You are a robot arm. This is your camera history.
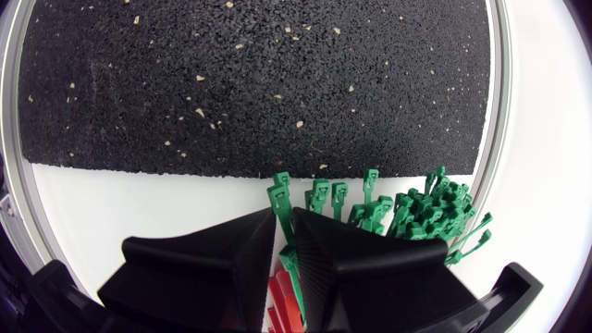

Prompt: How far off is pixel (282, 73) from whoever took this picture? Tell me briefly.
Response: Roughly 12.5 cm from the viewpoint.

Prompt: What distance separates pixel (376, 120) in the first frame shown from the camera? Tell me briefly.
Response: Looks like 15.8 cm.

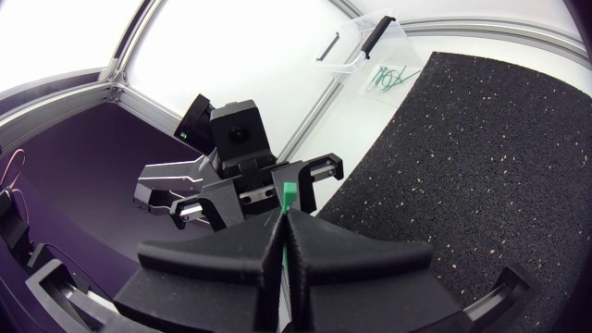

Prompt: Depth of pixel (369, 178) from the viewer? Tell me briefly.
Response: 41.3 cm.

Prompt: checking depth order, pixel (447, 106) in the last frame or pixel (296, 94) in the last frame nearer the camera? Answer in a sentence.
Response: The closer one is pixel (447, 106) in the last frame.

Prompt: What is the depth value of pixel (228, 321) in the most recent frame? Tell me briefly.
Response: Estimated at 3.0 cm.

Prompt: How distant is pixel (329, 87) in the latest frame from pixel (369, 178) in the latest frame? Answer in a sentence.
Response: They're about 45.2 cm apart.

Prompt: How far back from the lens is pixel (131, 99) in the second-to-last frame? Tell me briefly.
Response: Estimated at 10.0 cm.

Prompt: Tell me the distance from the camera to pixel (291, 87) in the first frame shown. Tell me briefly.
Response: Around 13.0 cm.

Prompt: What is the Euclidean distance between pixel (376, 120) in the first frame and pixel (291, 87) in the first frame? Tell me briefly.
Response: approx 7.7 cm

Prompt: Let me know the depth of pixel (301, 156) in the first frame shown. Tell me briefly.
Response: 14.8 cm.

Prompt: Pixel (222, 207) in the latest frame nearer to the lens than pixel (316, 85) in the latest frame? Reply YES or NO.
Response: YES

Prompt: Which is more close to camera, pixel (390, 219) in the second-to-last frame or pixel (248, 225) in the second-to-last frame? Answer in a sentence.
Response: That's pixel (248, 225) in the second-to-last frame.

